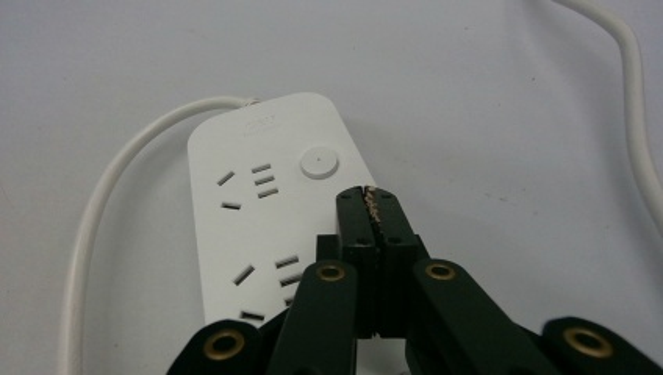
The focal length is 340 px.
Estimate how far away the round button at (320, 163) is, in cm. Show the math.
Real size ≈ 1.4 cm
Edge pixels: (301, 163), (338, 163)
Size in the image = 338 - 301 = 37 px
Depth = focal length * real size / size in the image = 340 * 1.4 / 37 = 12.9 cm
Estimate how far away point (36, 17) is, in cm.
28.5
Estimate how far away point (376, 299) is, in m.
0.08
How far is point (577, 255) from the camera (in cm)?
13.7
